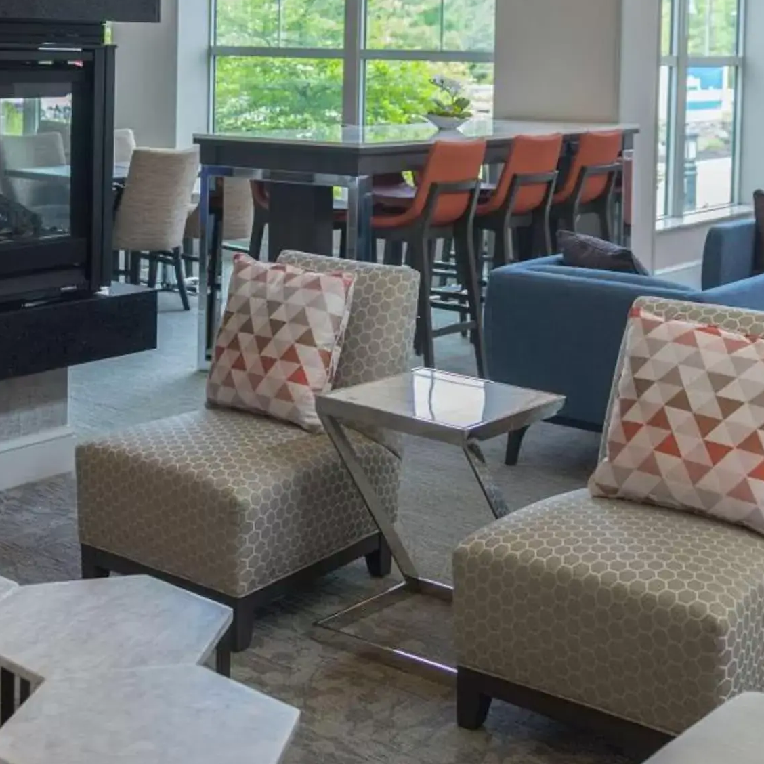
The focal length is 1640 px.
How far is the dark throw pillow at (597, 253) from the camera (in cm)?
557.0
